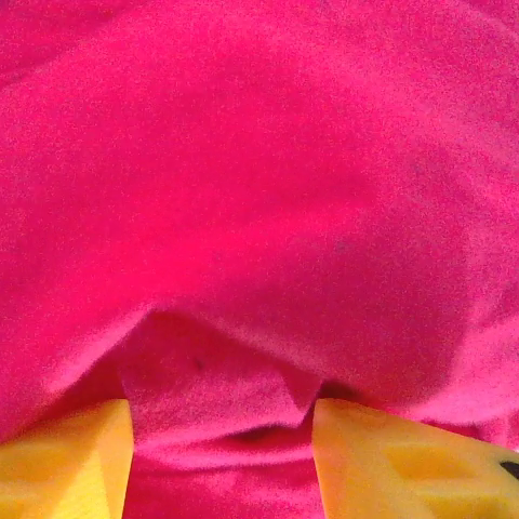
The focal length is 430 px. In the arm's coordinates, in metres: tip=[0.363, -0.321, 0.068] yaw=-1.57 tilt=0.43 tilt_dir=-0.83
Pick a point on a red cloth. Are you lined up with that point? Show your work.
Red cloth: at (214, 213)
Where the gripper would land: (221, 419)
Offset right in the image ≈ 0.001 m
Offset up in the image ≈ 0.044 m
Image right, in the arm's axes = (cos(yaw), sin(yaw)) = (cos(-1.57), sin(-1.57)) = (0.001, -1.000)
Image up, in the arm's axes = (-sin(yaw), cos(yaw)) = (1.000, 0.001)
Move = offset right × image right + offset up × image up = 0.001 × (0.001, -1.000) + 0.044 × (1.000, 0.001) = (0.044, -0.001) m
New position = tip + move = (0.363, -0.321) + (0.044, -0.001) = (0.407, -0.322) m
Distance to move = √(0.044² + (-0.001)²) = 0.044 m
Lined up (within 0.02 m)? 0.044 ≥ 0.02, so no
